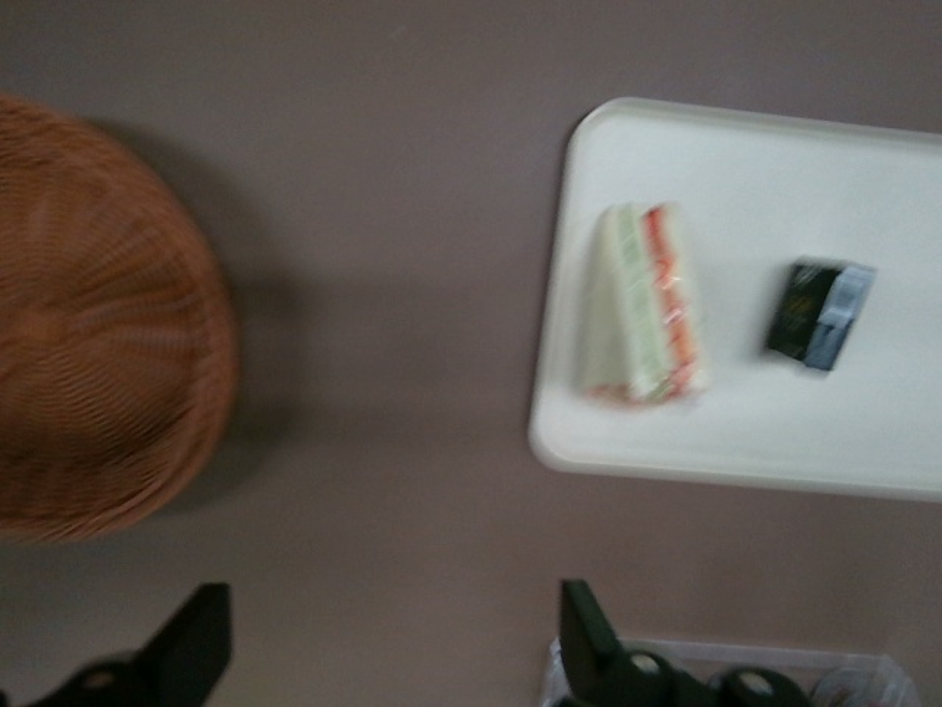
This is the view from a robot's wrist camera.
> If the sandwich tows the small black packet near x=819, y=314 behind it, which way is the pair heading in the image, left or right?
left
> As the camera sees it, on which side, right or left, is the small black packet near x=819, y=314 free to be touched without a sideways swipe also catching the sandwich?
right
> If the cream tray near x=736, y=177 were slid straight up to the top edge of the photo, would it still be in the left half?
no
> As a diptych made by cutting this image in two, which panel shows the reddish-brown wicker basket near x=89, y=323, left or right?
left
